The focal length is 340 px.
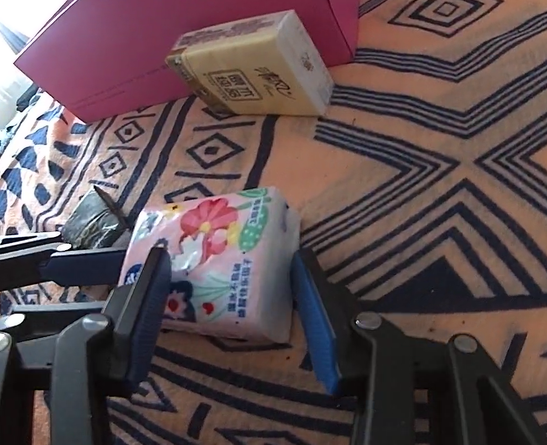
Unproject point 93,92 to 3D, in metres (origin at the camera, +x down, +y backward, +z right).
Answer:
(-0.109, -0.247, -0.154)

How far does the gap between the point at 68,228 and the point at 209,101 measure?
0.401ft

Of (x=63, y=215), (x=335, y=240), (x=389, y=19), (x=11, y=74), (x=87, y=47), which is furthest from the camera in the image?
(x=11, y=74)

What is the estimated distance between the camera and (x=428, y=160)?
124 mm

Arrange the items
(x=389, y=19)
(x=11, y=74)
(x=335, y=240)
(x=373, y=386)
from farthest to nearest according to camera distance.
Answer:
1. (x=11, y=74)
2. (x=389, y=19)
3. (x=335, y=240)
4. (x=373, y=386)

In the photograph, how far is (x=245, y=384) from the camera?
11.7 centimetres

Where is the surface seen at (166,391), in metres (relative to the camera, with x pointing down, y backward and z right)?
(0.074, -0.129, -0.043)

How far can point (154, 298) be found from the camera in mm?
94

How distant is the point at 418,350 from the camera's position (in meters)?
0.077

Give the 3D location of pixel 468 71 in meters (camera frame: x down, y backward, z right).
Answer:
(-0.065, -0.128, 0.093)

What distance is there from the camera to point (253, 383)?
116 mm

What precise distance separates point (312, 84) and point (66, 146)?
0.282 metres

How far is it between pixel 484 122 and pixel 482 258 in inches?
2.22

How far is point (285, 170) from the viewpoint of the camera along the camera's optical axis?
157 mm

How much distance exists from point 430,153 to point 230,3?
11.9cm

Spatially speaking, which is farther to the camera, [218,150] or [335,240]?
[218,150]

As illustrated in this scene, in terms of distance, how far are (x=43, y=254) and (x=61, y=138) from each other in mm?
226

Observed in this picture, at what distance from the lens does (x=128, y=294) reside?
3.53 inches

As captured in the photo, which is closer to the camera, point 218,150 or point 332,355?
point 332,355

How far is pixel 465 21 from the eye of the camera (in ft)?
0.453

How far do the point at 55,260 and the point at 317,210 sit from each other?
0.420ft

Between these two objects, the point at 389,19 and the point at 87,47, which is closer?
the point at 389,19

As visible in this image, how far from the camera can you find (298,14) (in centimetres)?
14.3
